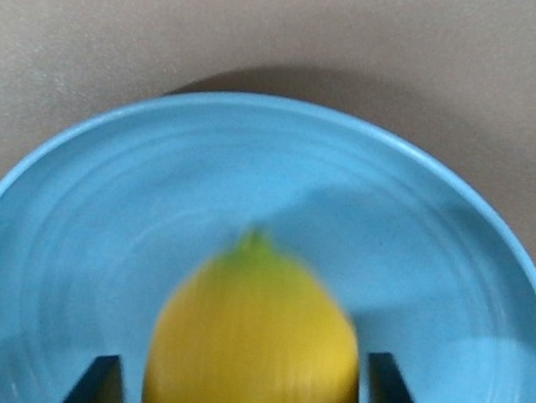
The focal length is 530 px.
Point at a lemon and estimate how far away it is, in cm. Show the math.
Pixel: (250, 381)
Edges: (146, 367), (359, 367)
Apparent span = 359 − 146 = 213 px
True span ≈ 5.8 cm
Depth = focal length × true span / apparent span = 530 × 5.8 / 213 = 14.4 cm
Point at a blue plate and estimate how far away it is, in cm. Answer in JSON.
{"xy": [113, 230], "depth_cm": 18.7}
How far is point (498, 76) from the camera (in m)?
0.16
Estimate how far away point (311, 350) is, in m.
0.14
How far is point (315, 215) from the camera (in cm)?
17.4
